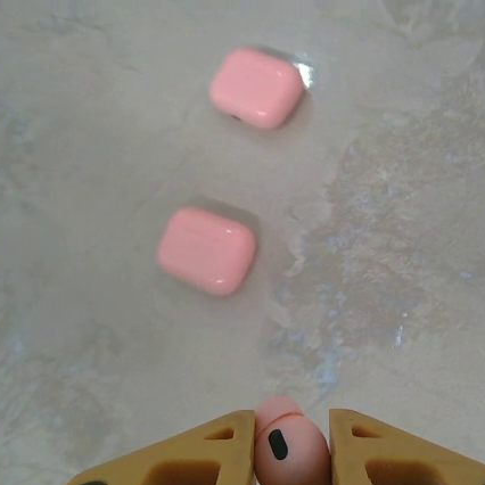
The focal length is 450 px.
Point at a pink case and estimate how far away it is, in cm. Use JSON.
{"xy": [257, 88], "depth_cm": 27.7}
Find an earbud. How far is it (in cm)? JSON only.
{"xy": [290, 446], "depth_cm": 8.3}
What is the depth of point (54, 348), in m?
0.302
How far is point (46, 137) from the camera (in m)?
0.355
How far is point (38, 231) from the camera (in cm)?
33.3
